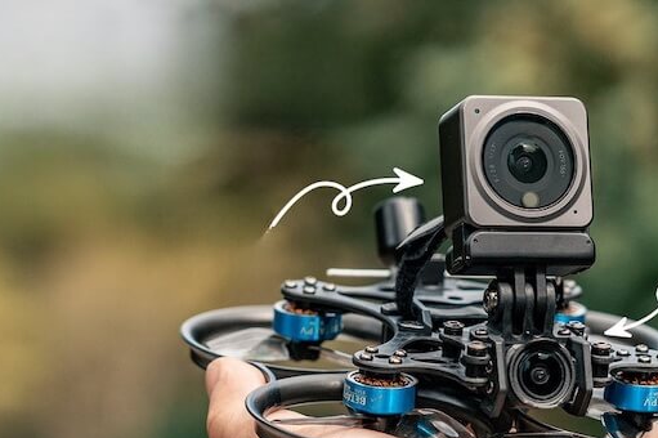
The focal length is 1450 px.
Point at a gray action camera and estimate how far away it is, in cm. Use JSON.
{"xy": [517, 184], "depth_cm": 43.0}
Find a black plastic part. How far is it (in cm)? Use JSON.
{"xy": [519, 250], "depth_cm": 42.4}
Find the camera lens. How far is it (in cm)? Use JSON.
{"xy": [528, 161], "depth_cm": 43.3}
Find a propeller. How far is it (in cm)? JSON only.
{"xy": [399, 427], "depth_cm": 43.5}
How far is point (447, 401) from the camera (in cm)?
44.5
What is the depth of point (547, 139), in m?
0.432
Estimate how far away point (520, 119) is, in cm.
43.2
